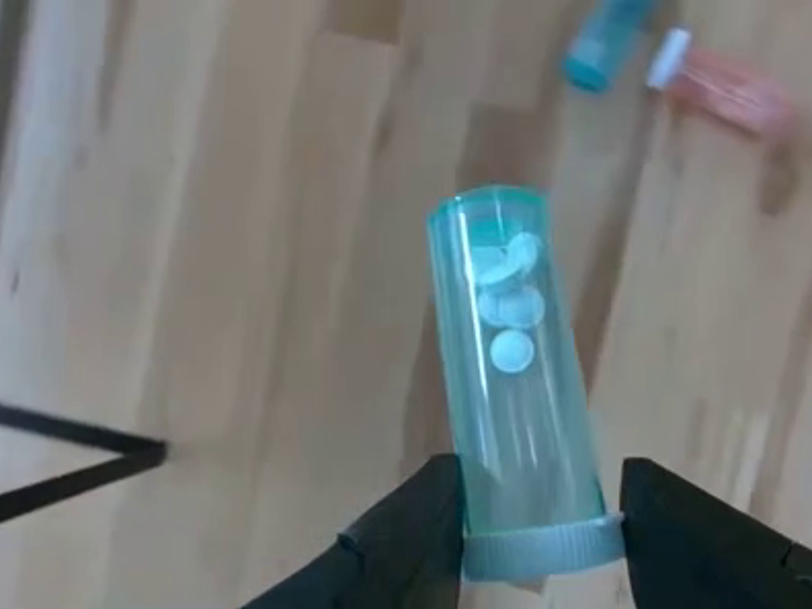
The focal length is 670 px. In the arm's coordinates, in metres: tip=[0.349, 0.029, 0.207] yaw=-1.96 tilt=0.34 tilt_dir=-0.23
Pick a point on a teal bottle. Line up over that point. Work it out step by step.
Teal bottle: at (509, 370)
Spot straight below the gripper: (553, 490)
Offset right in the picture: about -0.007 m
Offset up in the picture: about 0.020 m
Picture right, in the arm's axes = (cos(yaw), sin(yaw)) = (cos(-1.96), sin(-1.96)) = (-0.379, -0.925)
Picture up, in the arm's axes = (-sin(yaw), cos(yaw)) = (0.925, -0.379)
Move = offset right * picture right + offset up * picture up = -0.007 * (-0.379, -0.925) + 0.020 * (0.925, -0.379) = (0.021, -0.001) m
Goal = tip + move = (0.349, 0.029) + (0.021, -0.001) = (0.370, 0.028) m
Length of the move = sqrt(0.021^2 + (-0.001)^2) = 0.021 m
Lined up before moving (within 0.02 m)? 0.021 >= 0.02, so no
